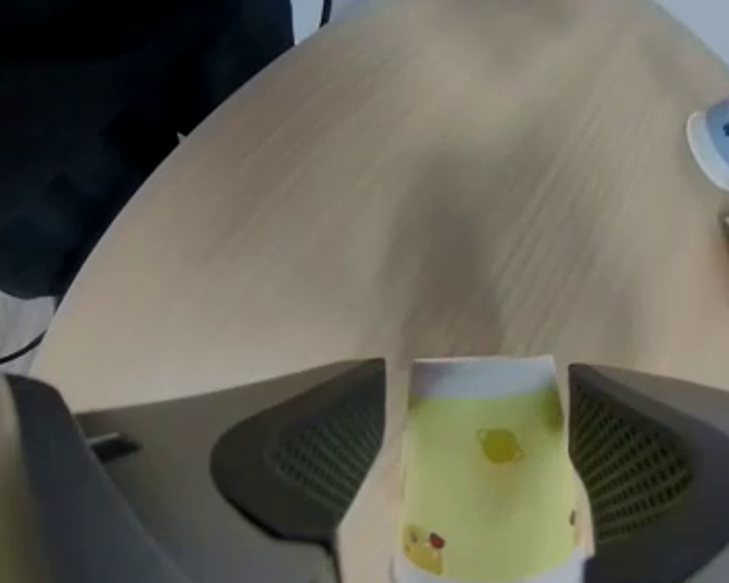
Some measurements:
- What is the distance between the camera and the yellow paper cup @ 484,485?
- approximately 3.3 in
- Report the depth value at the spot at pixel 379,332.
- approximately 6.0 in
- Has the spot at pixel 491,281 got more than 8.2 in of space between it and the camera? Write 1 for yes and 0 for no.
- 0
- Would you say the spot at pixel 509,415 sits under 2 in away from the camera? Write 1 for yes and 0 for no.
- 0
